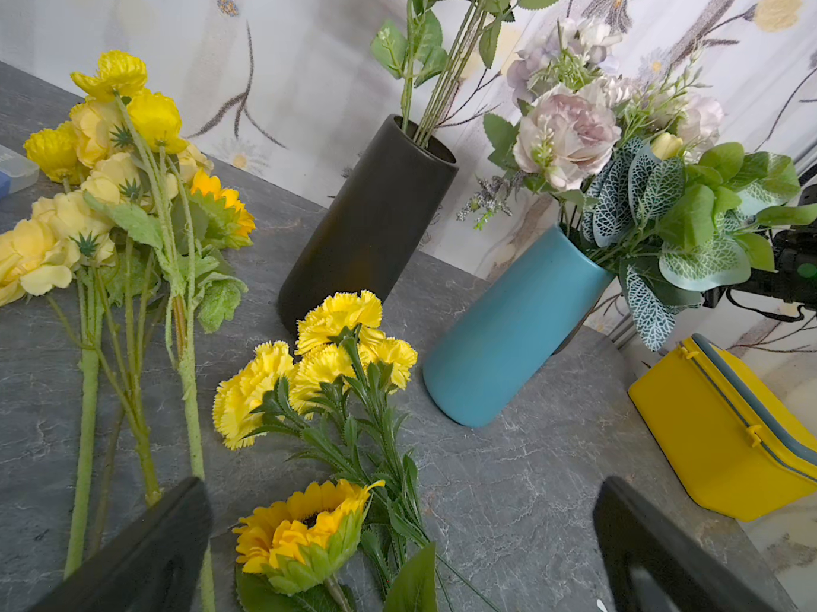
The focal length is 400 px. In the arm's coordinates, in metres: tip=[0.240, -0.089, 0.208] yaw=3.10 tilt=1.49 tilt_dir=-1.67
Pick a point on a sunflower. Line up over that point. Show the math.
Sunflower: pixel (305, 532)
Spot straight below the gripper: below the image
Error right in the image ~ 0.030 m
Error up in the image ~ 0.060 m
Image right, in the arm's axes = (cos(yaw), sin(yaw)) = (cos(3.10), sin(3.10)) = (-0.999, 0.042)
Image up, in the arm's axes = (-sin(yaw), cos(yaw)) = (-0.042, -0.999)
Move = error right * image right + error up * image up = 0.030 * (-0.999, 0.042) + 0.060 * (-0.042, -0.999) = (-0.032, -0.059) m
Target = tip + move = (0.240, -0.089) + (-0.032, -0.059) = (0.208, -0.148) m
Distance to move = sqrt((-0.032)**2 + (-0.059)**2) = 0.067 m
Lined up already (within 0.02 m)? 0.067 >= 0.02, so no
